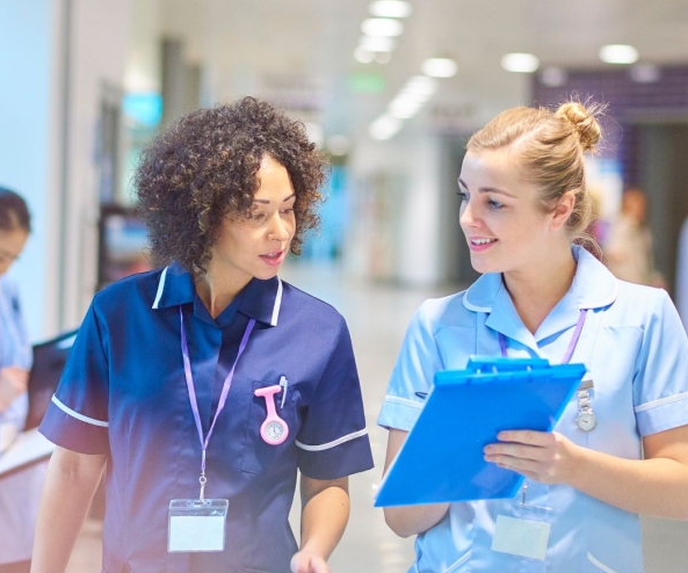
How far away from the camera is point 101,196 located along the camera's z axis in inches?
268

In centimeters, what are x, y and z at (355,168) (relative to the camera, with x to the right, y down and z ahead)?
(33, -334, 2880)

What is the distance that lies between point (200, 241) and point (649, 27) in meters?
9.77

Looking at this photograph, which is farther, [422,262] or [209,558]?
[422,262]

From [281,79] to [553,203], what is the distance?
12.7m

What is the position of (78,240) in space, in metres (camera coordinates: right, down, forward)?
(-1.56, -0.27, 5.91)

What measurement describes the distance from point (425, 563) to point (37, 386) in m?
1.82

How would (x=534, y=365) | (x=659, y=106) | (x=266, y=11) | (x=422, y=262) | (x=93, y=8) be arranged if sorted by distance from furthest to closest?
(x=422, y=262) > (x=659, y=106) > (x=266, y=11) > (x=93, y=8) > (x=534, y=365)

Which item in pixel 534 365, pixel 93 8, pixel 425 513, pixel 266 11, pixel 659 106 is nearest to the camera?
pixel 534 365

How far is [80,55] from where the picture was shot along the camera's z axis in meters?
5.83

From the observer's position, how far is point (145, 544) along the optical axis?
172 centimetres

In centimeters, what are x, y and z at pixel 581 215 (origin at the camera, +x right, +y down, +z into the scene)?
(44, -13, 190)

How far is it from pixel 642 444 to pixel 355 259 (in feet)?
90.3

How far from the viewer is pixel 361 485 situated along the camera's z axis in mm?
3136

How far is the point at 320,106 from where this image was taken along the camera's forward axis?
16.3 meters

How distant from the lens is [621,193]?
1415cm

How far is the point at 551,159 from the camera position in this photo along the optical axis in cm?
177

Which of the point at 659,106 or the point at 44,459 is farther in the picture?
the point at 659,106

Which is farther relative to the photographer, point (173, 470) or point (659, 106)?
point (659, 106)

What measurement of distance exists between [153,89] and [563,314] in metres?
15.1

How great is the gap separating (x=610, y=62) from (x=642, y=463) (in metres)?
12.4

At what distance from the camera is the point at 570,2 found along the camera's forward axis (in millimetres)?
9225

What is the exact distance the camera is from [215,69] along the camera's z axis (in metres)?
14.2
